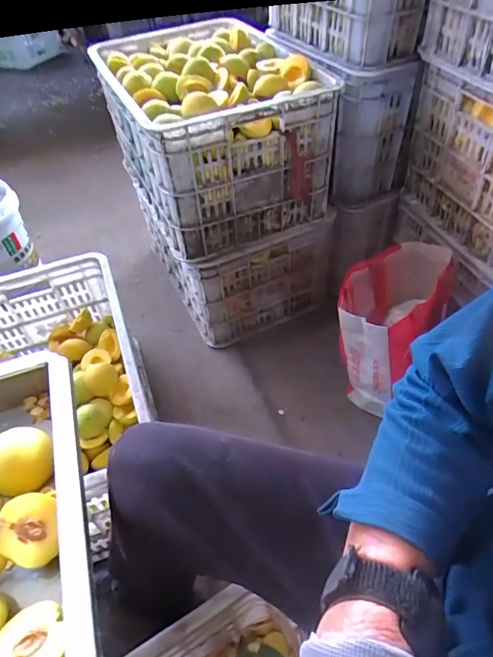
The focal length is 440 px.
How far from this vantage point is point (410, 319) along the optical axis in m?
0.766

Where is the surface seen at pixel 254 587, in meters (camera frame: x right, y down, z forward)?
(0.007, 0.219, 0.372)

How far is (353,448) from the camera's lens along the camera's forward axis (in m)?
0.860

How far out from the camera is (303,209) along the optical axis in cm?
90.9

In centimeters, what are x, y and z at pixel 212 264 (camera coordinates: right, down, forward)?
(-6.9, -13.1, 90.7)

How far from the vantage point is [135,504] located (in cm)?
38.0

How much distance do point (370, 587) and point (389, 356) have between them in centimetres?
60.2

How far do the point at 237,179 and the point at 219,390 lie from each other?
463 mm

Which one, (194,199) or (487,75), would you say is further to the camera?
(194,199)

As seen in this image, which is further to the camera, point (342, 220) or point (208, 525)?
point (342, 220)

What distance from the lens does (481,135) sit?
694 mm

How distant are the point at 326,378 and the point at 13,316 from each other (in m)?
0.717

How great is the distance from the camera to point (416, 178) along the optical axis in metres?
0.912

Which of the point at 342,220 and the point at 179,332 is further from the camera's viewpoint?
the point at 179,332

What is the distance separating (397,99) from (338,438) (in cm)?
67.1

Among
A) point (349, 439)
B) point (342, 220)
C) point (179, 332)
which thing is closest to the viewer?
point (349, 439)

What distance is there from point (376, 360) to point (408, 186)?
402 mm

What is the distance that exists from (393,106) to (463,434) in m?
0.788

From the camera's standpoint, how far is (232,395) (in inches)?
39.34

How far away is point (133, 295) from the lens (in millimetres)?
1208

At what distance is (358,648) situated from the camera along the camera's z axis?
0.199m

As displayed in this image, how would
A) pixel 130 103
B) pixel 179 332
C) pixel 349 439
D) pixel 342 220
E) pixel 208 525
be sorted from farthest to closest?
pixel 179 332 → pixel 342 220 → pixel 349 439 → pixel 130 103 → pixel 208 525

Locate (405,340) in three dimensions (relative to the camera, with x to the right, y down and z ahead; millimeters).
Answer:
(284, 22, 788)
